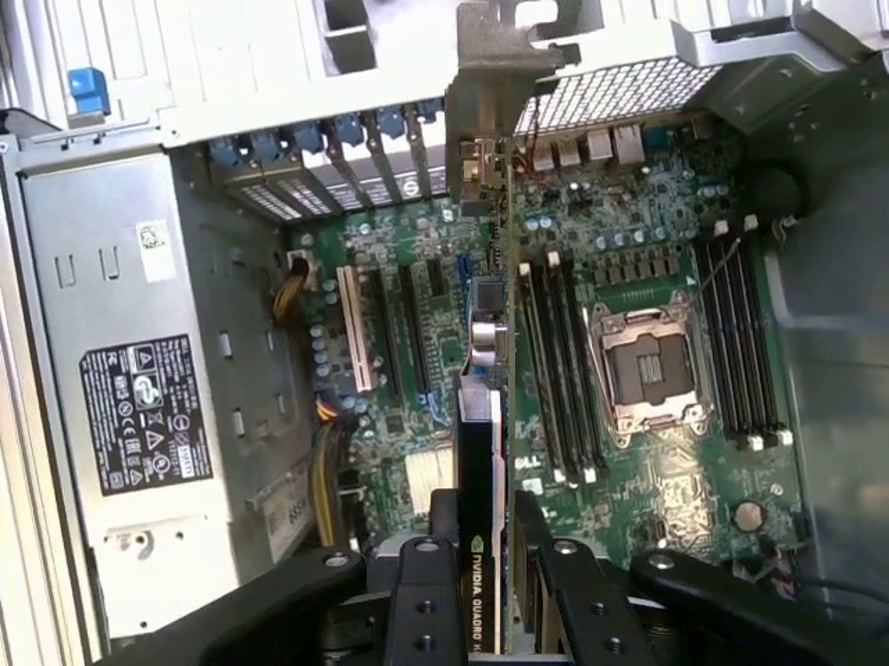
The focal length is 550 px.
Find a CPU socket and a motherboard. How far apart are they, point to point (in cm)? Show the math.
CPU socket: pixel (643, 357), depth ≈ 37.9 cm
Motherboard: pixel (653, 437), depth ≈ 38.1 cm
Offset in the image plane ≈ 5.7 cm
Depth offset = 38.1 − 37.9 = 0.2 cm
Distance = √(offset in the image plane² + depth offset²) = √(5.7² + 0.2²) = 5.7 cm
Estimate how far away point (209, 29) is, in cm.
40.1
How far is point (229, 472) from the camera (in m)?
0.25
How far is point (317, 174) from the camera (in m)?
0.29
